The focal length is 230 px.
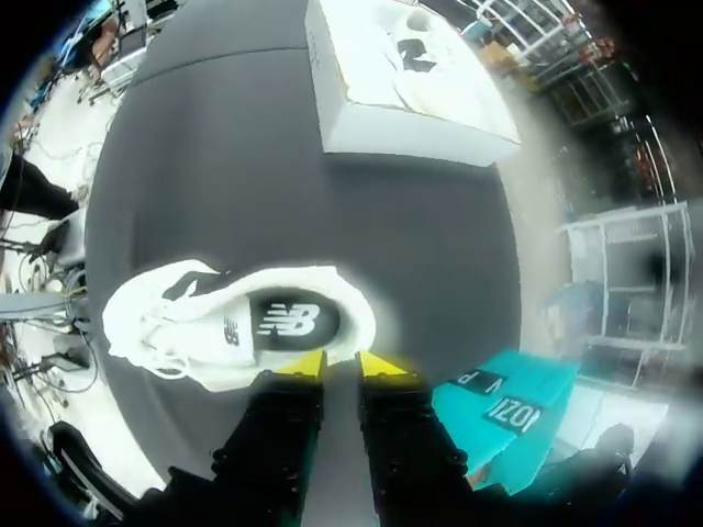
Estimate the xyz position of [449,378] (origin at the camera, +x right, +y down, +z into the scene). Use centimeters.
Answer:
(15.8, 17.0, 29.3)

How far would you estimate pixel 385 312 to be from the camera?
271 mm

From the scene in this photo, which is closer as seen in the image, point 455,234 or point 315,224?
point 315,224

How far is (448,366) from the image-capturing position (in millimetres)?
293

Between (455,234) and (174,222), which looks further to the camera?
(455,234)

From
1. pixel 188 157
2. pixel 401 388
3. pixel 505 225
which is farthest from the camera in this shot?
pixel 505 225

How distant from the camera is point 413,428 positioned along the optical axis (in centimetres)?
6.2

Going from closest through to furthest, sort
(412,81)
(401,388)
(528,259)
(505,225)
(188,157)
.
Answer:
(401,388) → (412,81) → (188,157) → (505,225) → (528,259)

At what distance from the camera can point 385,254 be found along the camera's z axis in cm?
27.5

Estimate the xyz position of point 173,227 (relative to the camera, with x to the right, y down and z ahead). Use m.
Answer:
(-0.199, -0.043, 0.213)

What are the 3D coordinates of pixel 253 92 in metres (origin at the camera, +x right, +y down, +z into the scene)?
(-0.130, -0.245, 0.244)

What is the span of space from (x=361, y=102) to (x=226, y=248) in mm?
202

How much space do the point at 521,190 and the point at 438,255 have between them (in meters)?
0.32

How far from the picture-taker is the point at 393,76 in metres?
0.19

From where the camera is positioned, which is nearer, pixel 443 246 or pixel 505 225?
pixel 443 246

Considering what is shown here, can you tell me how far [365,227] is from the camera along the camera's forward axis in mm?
270

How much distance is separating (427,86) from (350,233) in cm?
21.3

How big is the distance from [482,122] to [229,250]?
1.170ft

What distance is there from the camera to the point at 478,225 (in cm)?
31.8

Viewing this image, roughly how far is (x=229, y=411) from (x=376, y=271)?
0.25 m

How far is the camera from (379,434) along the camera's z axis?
61 mm

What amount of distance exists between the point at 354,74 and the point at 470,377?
16.39 inches

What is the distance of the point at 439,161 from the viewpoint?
1.005ft
